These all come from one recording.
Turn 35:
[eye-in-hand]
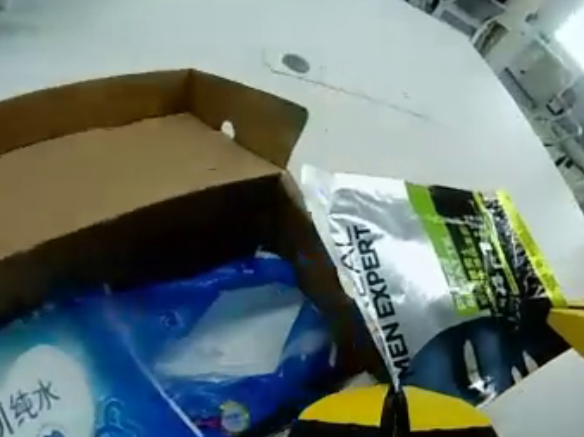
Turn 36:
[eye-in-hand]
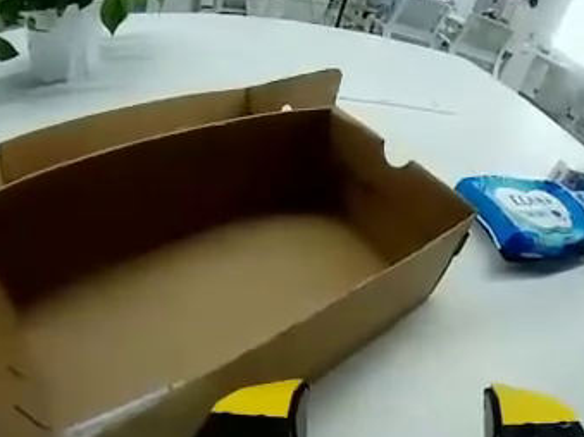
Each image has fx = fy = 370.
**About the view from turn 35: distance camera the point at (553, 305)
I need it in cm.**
Maybe 16.5 centimetres.

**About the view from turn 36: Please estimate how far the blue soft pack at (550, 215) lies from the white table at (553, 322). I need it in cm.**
That's roughly 12.7 centimetres.

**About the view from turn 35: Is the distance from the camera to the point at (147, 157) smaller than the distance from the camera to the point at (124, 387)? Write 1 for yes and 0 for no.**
0

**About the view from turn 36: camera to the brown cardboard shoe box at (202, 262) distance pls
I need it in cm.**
The depth is 26.4 centimetres.

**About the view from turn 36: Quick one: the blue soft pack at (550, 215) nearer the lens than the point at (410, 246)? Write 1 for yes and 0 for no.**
0

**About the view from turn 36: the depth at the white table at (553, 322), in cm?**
I'd estimate 25.1 centimetres.

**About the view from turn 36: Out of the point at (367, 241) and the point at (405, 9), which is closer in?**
The point at (367, 241) is the nearer one.

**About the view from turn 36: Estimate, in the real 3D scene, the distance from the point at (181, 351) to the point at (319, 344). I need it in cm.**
~9.5 centimetres

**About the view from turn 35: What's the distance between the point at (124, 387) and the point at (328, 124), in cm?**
They're about 33.9 centimetres apart.

